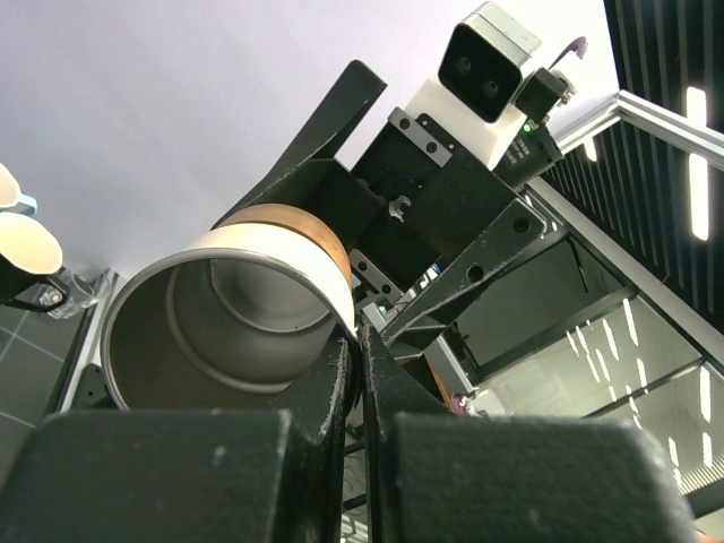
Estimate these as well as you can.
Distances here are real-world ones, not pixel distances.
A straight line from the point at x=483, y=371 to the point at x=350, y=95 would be 5211 mm long.
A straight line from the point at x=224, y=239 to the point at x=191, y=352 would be 65 mm long.
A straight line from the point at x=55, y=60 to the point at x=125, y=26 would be 101 mm long.
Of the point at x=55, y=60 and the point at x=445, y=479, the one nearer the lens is the point at x=445, y=479.
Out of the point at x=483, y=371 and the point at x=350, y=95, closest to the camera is the point at x=350, y=95.
